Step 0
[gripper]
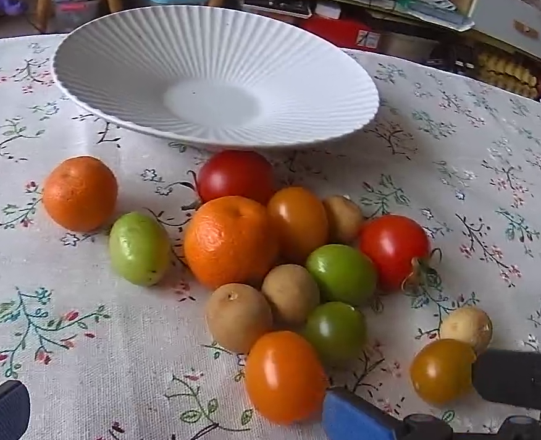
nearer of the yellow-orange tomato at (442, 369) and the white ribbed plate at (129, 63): the yellow-orange tomato
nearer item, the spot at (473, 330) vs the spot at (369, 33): the spot at (473, 330)
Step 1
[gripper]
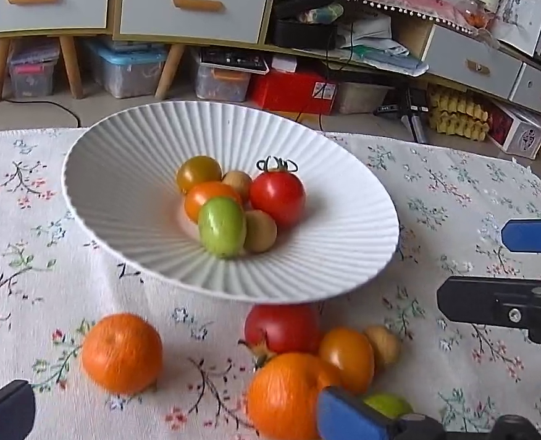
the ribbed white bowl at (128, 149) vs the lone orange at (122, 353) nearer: the lone orange
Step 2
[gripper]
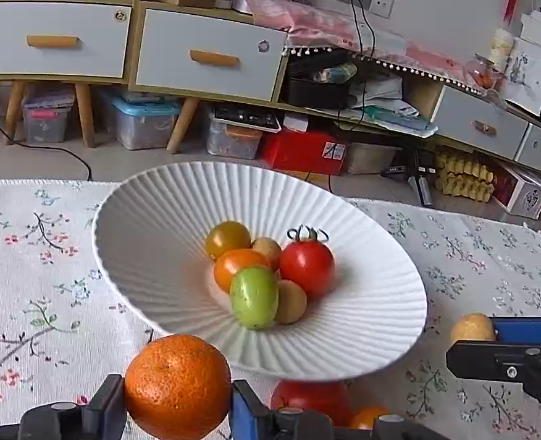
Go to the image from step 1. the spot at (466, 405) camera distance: 234 millimetres
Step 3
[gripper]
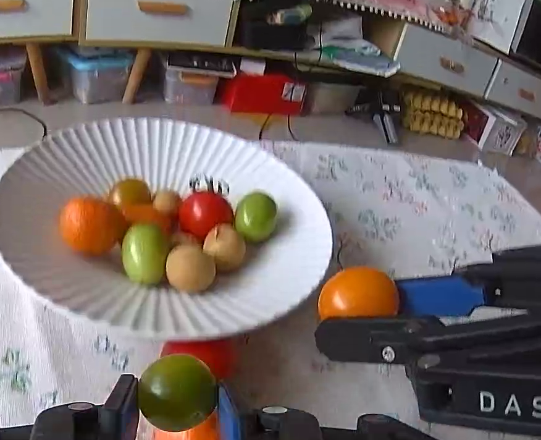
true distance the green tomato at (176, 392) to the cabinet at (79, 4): 1037 millimetres
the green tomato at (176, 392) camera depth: 130 millimetres
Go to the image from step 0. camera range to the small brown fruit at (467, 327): 192 millimetres
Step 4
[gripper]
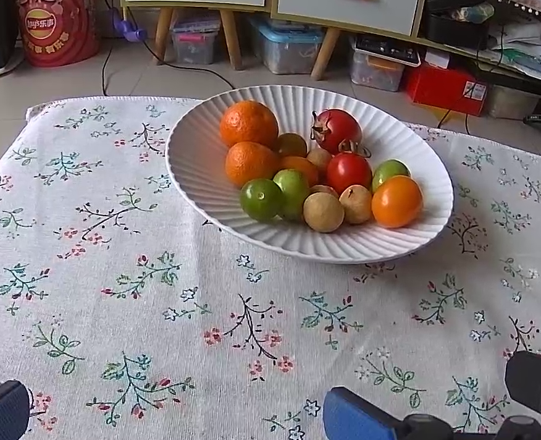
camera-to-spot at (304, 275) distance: 295 millimetres
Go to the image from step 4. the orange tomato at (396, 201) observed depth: 285 millimetres
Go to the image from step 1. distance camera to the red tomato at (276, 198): 280 millimetres
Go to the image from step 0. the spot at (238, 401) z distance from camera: 166 millimetres
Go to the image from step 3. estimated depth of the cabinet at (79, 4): 913 millimetres
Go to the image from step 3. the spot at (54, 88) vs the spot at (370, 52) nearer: the spot at (54, 88)
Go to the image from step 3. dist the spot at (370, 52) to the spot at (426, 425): 1219 millimetres
